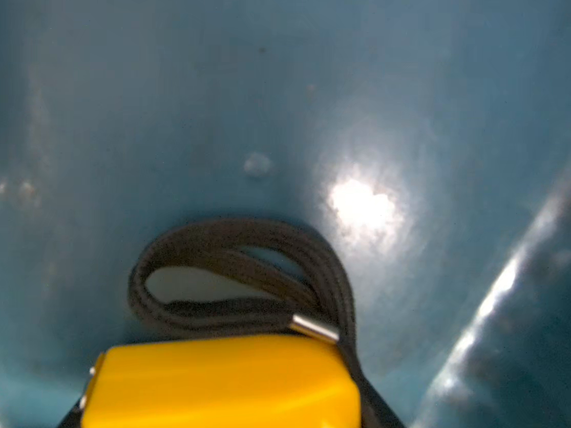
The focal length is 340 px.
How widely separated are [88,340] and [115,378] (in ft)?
0.07

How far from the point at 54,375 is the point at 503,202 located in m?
0.12

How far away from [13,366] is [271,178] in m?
0.08

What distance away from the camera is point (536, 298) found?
0.10 meters

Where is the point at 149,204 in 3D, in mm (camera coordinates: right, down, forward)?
(-27, -2, 65)

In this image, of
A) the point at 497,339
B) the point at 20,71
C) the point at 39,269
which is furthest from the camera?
the point at 497,339

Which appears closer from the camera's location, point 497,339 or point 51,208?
point 51,208

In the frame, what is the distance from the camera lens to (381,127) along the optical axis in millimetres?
67

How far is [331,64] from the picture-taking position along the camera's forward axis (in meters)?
0.06

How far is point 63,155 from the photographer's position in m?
0.06

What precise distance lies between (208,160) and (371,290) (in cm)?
5.0

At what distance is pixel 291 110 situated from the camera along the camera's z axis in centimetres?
6.1

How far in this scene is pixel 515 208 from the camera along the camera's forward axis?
86mm

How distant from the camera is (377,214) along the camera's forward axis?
7.7 cm

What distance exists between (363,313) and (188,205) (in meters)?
0.05

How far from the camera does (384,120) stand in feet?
0.22

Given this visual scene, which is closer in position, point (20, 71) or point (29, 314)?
point (20, 71)

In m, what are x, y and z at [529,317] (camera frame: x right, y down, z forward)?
(0.058, 0.023, 0.099)

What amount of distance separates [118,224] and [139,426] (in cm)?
3.6

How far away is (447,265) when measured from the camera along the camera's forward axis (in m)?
0.09

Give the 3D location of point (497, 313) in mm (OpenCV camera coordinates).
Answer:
(52, 23, 102)

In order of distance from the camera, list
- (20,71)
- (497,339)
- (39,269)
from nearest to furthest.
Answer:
(20,71)
(39,269)
(497,339)
